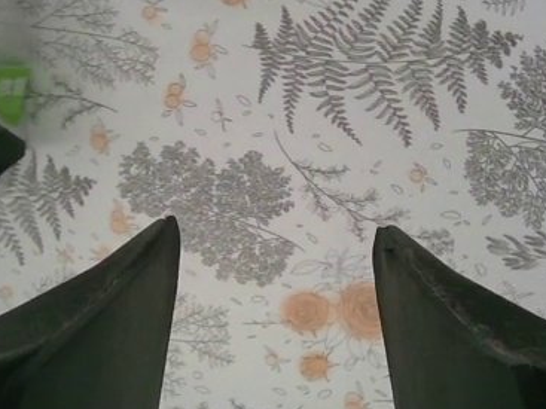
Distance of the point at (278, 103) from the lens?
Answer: 0.366 m.
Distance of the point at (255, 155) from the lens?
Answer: 0.377 m.
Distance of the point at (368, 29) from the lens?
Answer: 0.344 m.
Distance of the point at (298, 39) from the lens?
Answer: 0.354 m.
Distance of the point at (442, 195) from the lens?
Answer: 0.356 m.
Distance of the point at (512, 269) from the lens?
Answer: 0.357 m.
